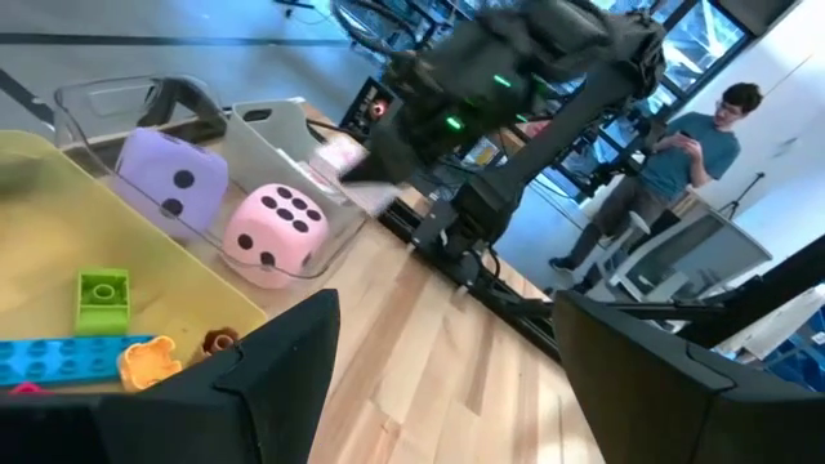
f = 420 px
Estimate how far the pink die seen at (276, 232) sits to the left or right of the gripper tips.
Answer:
14.1cm to the left
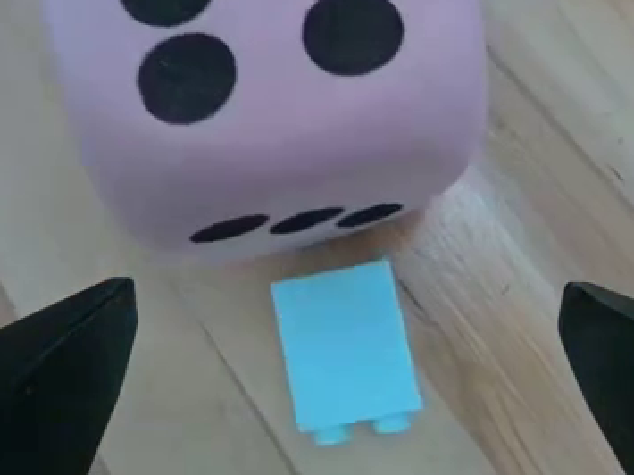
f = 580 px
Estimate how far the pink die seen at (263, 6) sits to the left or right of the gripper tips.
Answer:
1.7cm to the left
